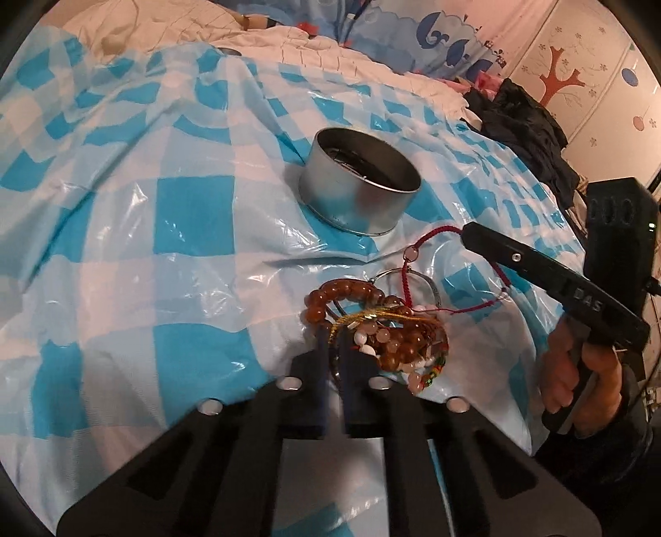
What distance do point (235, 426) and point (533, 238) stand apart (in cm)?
49.1

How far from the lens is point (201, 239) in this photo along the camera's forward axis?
0.490 feet

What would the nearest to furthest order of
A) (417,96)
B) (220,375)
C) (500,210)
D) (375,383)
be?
(375,383) < (220,375) < (500,210) < (417,96)

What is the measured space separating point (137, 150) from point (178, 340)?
14.9 centimetres

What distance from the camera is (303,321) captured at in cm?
14.8

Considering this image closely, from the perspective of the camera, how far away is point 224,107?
242 mm

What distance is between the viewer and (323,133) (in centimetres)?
19.9

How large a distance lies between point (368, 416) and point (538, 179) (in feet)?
3.204

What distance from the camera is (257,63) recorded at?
0.392 m

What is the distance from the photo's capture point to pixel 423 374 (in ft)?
0.453

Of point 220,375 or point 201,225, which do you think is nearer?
point 220,375

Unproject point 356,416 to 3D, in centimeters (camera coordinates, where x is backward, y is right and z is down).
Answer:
(-6.9, 0.9, 4.5)

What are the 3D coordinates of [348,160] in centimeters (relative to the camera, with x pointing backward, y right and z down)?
(-23.7, 2.0, -10.8)

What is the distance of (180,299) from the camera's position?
129mm

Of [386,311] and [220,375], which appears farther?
[386,311]

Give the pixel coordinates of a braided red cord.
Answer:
(431, 232)

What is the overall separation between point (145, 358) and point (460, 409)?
0.133m

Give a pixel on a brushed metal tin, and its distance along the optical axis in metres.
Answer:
(360, 182), 0.168 metres

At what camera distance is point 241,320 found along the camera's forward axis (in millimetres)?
136
